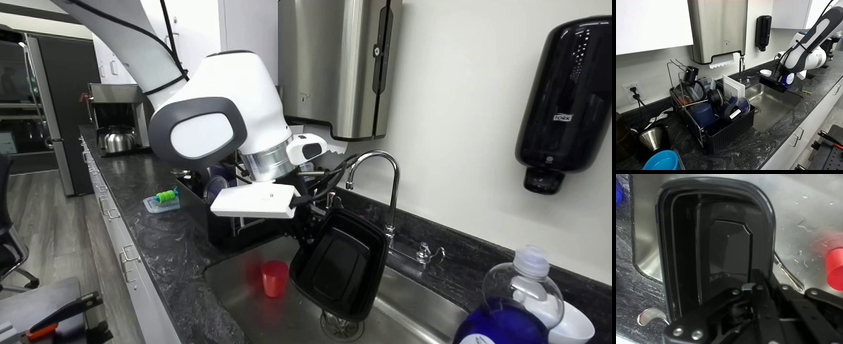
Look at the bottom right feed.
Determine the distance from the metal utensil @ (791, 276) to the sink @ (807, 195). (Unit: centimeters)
22.3 cm.

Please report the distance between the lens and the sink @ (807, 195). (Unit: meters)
0.376 m.

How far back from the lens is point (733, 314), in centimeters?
12.2 cm.

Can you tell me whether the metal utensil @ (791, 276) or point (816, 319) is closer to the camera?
Point (816, 319).

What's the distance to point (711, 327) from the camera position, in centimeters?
9.6 cm.

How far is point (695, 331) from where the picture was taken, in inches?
3.4 in.

